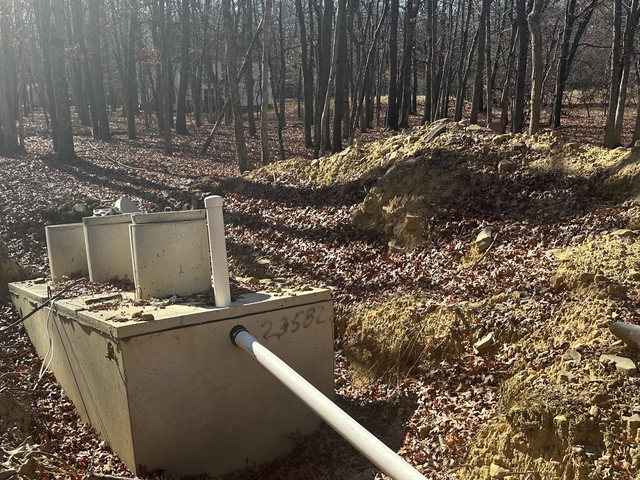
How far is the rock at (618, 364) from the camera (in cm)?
465.6
